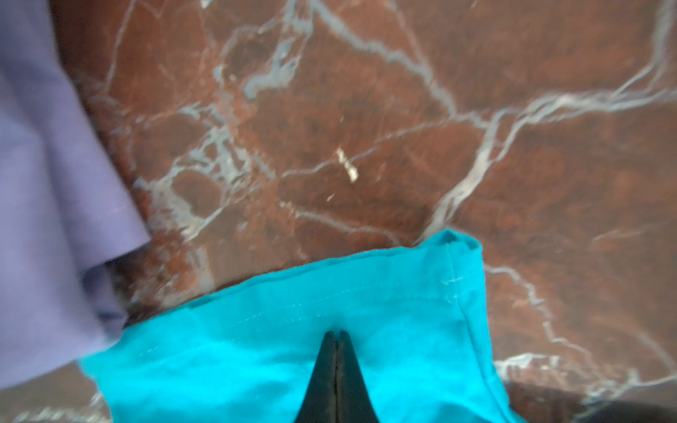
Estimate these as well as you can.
The vector from the surface at (328, 151) to the surface at (407, 317) has a length of 66mm.
The Euclidean distance from the surface at (343, 185) to the surface at (118, 190) measures 85mm.
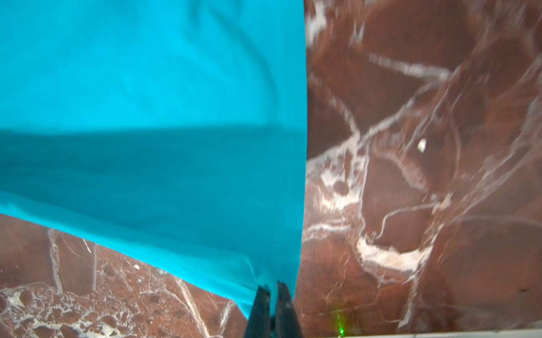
The vector from the surface at (315, 101) to the surface at (282, 1) has a length of 64mm.
The Euclidean distance from the surface at (279, 66) to the surface at (434, 121) measures 119mm.
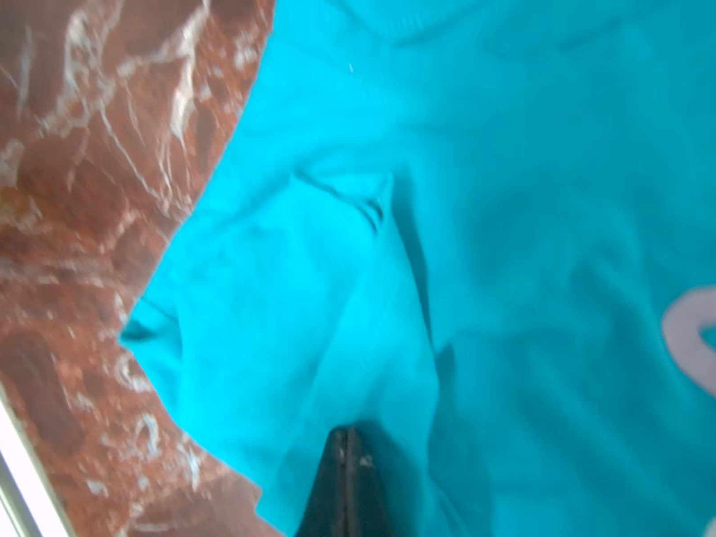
The vector from the surface at (413, 48) to the surface at (507, 151) has a length of 46mm.
The Euclidean distance from the surface at (36, 130) to the surface at (19, 248) measures 43mm.
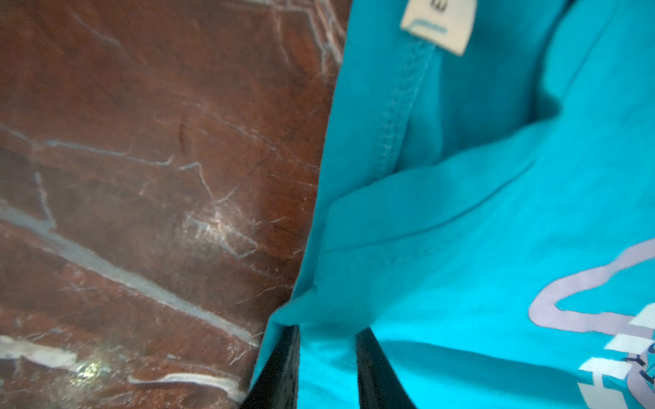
The vector from the surface at (374, 386) to the surface at (129, 368) has a length of 106mm.
The Euclidean distance from the surface at (117, 348) to the surface at (85, 173) measures 70mm.
